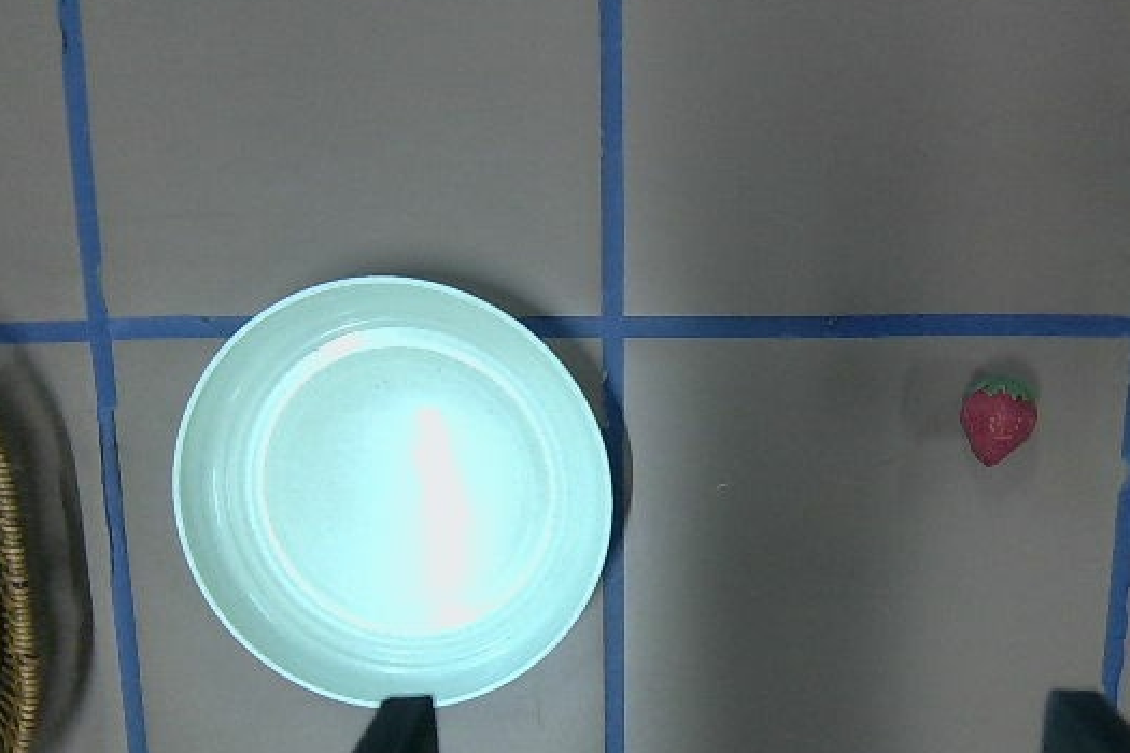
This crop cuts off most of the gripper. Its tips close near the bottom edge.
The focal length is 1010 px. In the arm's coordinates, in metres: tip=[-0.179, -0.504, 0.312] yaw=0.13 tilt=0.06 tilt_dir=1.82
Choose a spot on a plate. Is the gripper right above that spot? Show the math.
Plate: pixel (392, 467)
Going straight down, the gripper lands at: (710, 466)
Gap right in the picture ≈ -0.148 m
Gap up in the picture ≈ 0.002 m
Picture right, in the arm's axes = (cos(yaw), sin(yaw)) = (cos(0.13), sin(0.13)) = (0.992, 0.130)
Picture up, in the arm's axes = (-sin(yaw), cos(yaw)) = (-0.130, 0.992)
Move = gap right · picture right + gap up · picture up = -0.148 · (0.992, 0.130) + 0.002 · (-0.130, 0.992) = (-0.147, -0.017) m
New position = tip + move = (-0.179, -0.504) + (-0.147, -0.017) = (-0.326, -0.521) m
Distance to move = √((-0.147)² + (-0.017)²) = 0.148 m
Lined up (within 0.02 m)? 0.148 ≥ 0.02, so no
